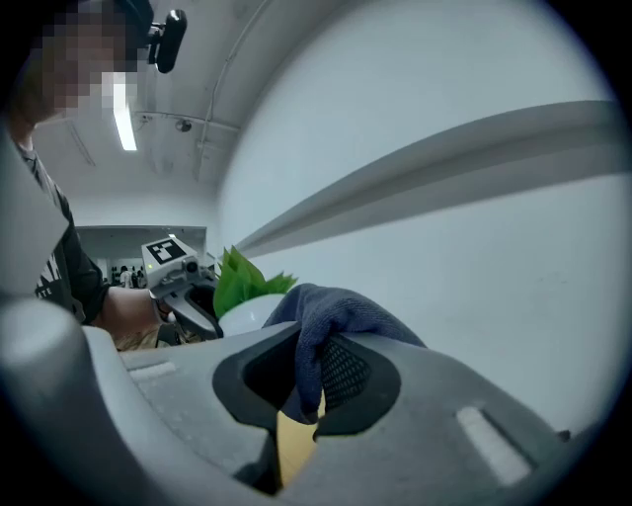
Tell me how far into the scene the dark blue cloth at pixel (331, 306) sits, measured from the camera. Roughly is fine. Write numbers in words. Answer: nine centimetres
Work out how far the point at (205, 142) is from the point at (321, 253). Roughly is fine. Write numbers in words. Answer: two hundred fifty-two centimetres
How far away from the viewer does the point at (205, 142) sit? Roughly is fine. Write numbers in words. Answer: one hundred sixty-nine centimetres
